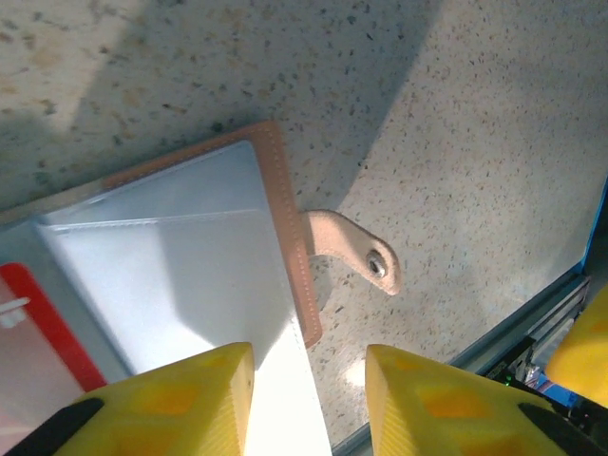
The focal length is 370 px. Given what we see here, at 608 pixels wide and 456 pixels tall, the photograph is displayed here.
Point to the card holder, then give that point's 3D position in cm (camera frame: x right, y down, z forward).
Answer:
[172,238], at (-3.9, 0.3, 10.9)

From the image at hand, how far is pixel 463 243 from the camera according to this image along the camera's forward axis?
258 mm

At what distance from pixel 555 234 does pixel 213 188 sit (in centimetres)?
40.9

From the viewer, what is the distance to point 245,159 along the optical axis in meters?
0.121

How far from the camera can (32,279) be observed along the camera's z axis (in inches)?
3.49

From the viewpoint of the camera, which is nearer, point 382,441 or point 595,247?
point 382,441

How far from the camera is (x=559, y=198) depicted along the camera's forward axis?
0.369 m

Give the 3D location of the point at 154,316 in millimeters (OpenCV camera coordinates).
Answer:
(-45, 27, 111)

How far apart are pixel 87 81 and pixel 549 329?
58.4 centimetres

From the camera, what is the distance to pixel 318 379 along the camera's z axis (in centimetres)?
19.3

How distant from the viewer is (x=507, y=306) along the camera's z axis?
35.8 centimetres

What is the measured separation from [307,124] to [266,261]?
0.055 metres

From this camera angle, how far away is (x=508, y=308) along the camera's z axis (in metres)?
0.362

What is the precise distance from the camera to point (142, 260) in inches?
4.14

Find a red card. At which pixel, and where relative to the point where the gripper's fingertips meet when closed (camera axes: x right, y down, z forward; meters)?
(43, 318), offset (-0.067, -0.011, -0.001)

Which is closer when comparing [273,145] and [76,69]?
[76,69]

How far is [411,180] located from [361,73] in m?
0.068

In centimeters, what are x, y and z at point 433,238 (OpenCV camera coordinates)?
(8.1, 0.7, 23.0)

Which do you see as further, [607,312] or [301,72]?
[301,72]
